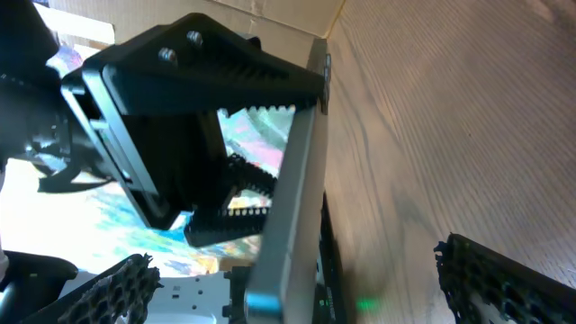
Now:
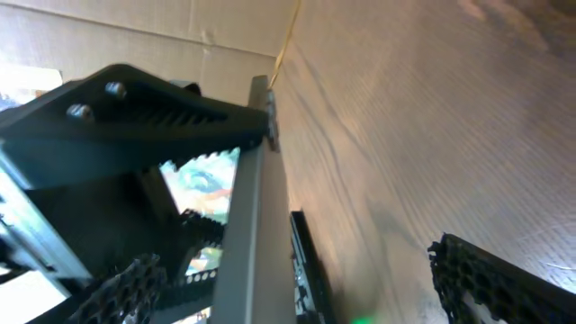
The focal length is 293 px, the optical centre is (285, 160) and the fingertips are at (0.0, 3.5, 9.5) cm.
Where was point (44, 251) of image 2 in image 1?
[126, 165]
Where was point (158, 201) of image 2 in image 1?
[212, 142]
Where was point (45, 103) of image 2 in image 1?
[145, 43]
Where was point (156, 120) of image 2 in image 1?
[225, 70]
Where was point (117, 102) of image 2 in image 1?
[195, 50]
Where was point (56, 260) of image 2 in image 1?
[134, 175]
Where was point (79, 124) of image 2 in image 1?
[168, 65]
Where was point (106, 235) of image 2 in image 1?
[171, 163]
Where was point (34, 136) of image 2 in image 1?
[134, 70]
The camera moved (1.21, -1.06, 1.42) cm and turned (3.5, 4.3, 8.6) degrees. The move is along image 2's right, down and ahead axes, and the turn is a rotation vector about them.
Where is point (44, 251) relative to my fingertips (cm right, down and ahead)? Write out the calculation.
Match in image 1: (126, 165)
Lens distortion: small
Corrected for the turn = (126, 165) rotated by (-3.5, -4.3, -8.6) degrees = (99, 210)
Parallax in x = 99 − 44 = 55 px
Pixels from centre = 99 − 285 = -186 px
Depth = (focal length × move right − pixels from centre × move ahead) / parallax = (293 × 1.21 − (-186) × 1.42) / 55 = (354.53 − (-264.12)) / 55 = 618.65 / 55 = 11.2 cm
Right of the camera = (x − centre x) × depth / focal length = (44 − 285) × 11.2 / 293 = -9.2 cm
Down from the camera = (y − centre y) × depth / focal length = (251 − 160) × 11.2 / 293 = 3.5 cm
Offset = (right, down, depth) − fingertips = (-9.2, 3.5, 11.2) − (0.0, 3.5, 9.5) = (-9.2, 0.0, 1.7) cm
Is that point where the fingertips would close? no
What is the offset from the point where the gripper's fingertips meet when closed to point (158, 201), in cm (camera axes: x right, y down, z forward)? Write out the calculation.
Match in image 1: (212, 142)
Lens distortion: small
Corrected for the turn = (212, 142) rotated by (-3.5, -4.3, -8.6) degrees = (188, 173)
Parallax in x = 188 − 158 = 30 px
Pixels from centre = 188 − 285 = -97 px
Depth = (focal length × move right − pixels from centre × move ahead) / parallax = (293 × 1.21 − (-97) × 1.42) / 30 = (354.53 − (-137.74)) / 30 = 492.27 / 30 = 16.4 cm
Right of the camera = (x − centre x) × depth / focal length = (158 − 285) × 16.4 / 293 = -7.1 cm
Down from the camera = (y − centre y) × depth / focal length = (201 − 160) × 16.4 / 293 = 2.3 cm
Offset = (right, down, depth) − fingertips = (-7.1, 2.3, 16.4) − (0.0, 3.5, 9.5) = (-7.1, -1.2, 6.9) cm
Is that point where the fingertips would close? no
